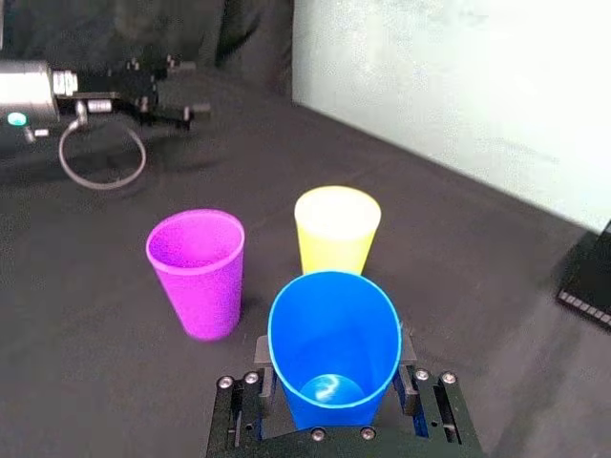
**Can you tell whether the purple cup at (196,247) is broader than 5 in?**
no

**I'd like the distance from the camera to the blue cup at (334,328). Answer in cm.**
Estimated at 19 cm.

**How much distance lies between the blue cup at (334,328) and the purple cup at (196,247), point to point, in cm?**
It's about 14 cm.

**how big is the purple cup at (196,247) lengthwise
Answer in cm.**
My estimate is 9 cm.

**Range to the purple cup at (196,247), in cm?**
It's about 29 cm away.

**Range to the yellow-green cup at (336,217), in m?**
Roughly 0.28 m.

